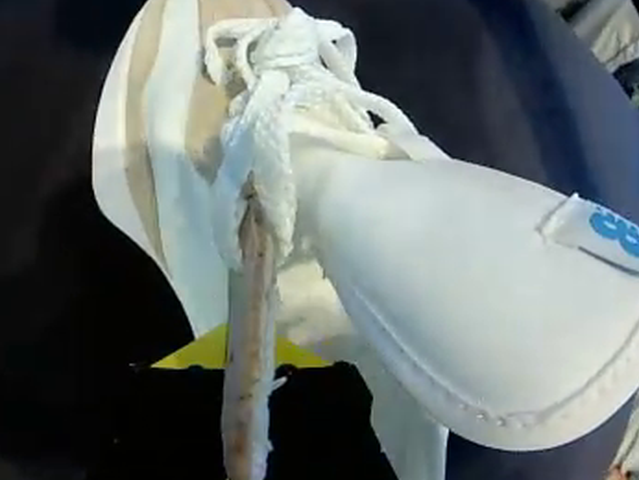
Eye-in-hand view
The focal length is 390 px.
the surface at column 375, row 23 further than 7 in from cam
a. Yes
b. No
a
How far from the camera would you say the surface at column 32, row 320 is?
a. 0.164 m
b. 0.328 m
a
